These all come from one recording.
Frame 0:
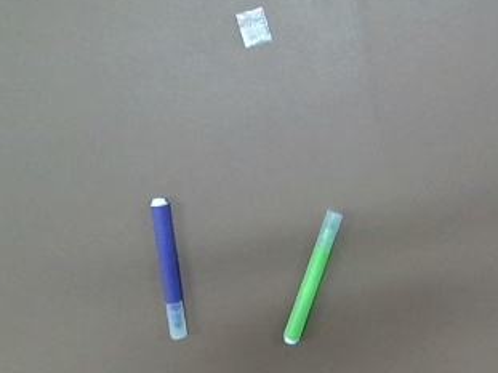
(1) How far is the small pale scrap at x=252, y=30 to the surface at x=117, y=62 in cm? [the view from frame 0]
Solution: 12.0
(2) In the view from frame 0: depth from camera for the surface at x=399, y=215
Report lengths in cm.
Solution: 56.0
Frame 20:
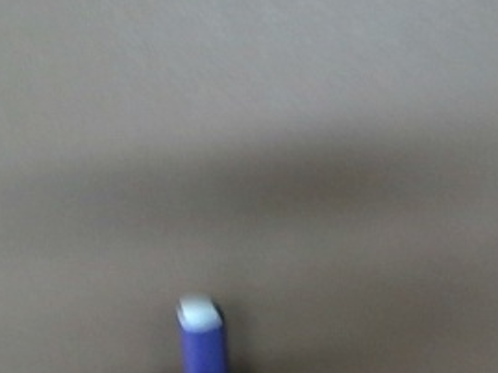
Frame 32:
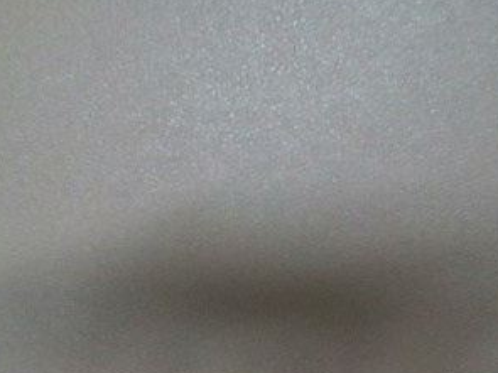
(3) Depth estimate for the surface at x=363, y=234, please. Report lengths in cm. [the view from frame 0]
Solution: 56.5
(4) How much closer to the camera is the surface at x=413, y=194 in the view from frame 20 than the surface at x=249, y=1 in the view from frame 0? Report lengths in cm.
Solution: 29.6
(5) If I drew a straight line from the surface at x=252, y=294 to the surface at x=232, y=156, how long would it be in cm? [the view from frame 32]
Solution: 3.1
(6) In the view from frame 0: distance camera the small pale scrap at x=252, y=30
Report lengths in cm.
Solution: 55.1
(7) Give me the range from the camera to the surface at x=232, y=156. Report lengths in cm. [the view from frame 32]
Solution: 14.7
